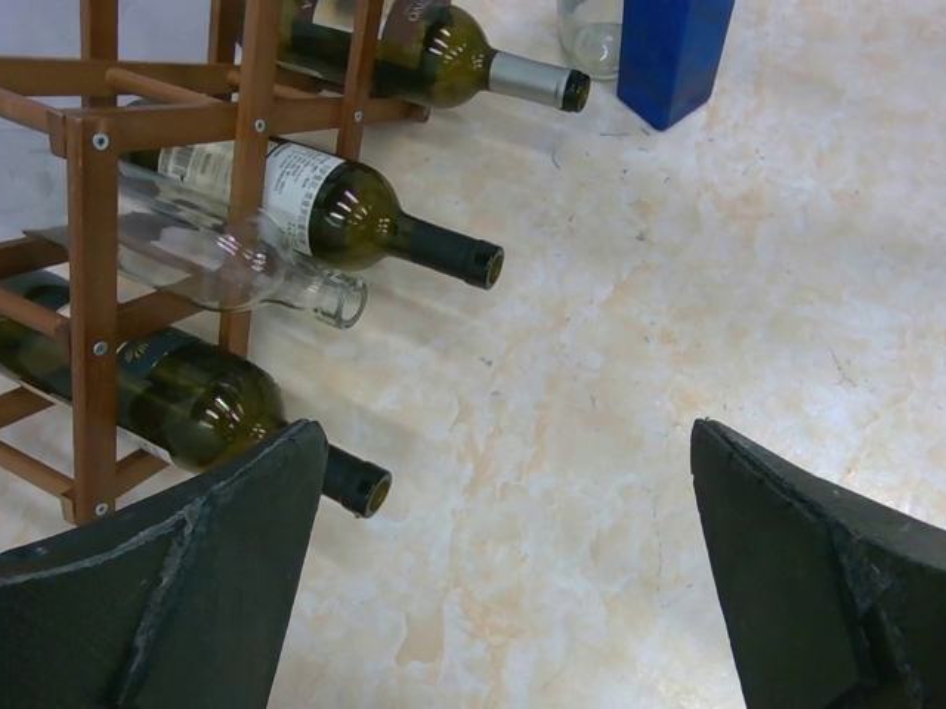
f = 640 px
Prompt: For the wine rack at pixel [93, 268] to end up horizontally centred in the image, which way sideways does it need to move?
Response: Right

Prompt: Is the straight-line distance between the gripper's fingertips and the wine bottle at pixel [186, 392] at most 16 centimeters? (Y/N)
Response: N

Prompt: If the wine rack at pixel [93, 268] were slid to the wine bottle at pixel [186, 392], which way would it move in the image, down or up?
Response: Down

